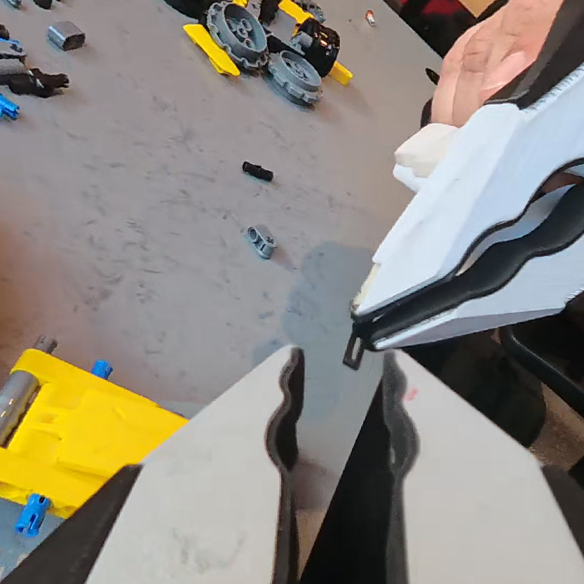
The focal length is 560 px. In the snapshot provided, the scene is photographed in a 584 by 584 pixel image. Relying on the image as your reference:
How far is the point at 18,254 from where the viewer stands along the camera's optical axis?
0.669 feet

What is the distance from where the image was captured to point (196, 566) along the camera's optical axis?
0.235 ft

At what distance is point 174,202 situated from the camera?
0.867ft

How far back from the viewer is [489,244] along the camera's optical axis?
0.18 m

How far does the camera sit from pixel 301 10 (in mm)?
456

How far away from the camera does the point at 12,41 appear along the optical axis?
267 mm

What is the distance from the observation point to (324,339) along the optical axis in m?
0.26

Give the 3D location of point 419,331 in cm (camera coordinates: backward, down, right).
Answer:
(-15.3, 1.3, 3.6)

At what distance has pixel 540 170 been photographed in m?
0.15

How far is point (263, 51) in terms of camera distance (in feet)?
1.24
